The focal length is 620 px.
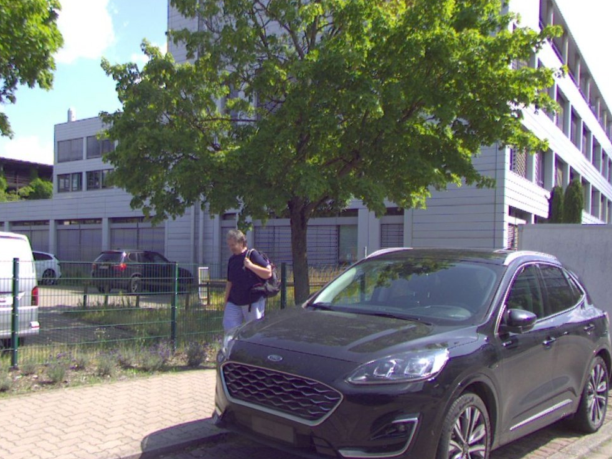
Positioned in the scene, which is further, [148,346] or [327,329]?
[148,346]

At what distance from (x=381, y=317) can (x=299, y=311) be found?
2.41 feet

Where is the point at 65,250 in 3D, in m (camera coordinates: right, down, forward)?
(-14.48, 1.20, 35.50)

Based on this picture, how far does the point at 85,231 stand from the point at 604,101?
3890cm

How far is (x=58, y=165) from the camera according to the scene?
2531 inches

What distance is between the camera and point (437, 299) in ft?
20.3

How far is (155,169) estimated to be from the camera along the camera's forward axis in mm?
14637

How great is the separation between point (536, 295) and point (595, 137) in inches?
1720

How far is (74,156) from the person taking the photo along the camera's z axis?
208ft

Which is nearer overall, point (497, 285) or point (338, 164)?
point (497, 285)

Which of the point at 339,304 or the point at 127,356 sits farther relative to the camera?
the point at 127,356

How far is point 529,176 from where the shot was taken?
26955 mm

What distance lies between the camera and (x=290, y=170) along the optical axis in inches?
424

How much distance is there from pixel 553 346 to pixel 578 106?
36995 mm

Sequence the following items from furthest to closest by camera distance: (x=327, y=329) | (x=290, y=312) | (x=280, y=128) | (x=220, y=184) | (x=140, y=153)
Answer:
(x=220, y=184)
(x=140, y=153)
(x=280, y=128)
(x=290, y=312)
(x=327, y=329)

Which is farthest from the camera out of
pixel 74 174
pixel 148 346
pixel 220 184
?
pixel 74 174

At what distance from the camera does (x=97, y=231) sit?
34.3 meters

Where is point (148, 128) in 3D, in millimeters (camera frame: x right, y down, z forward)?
(-3527, -2195, 13574)

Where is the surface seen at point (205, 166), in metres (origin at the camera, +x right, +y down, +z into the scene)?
(-2.11, -1.26, 12.81)

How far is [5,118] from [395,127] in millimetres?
6799

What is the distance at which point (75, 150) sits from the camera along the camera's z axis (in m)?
63.0

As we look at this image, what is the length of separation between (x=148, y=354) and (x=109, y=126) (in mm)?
6955

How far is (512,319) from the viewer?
4.81 m
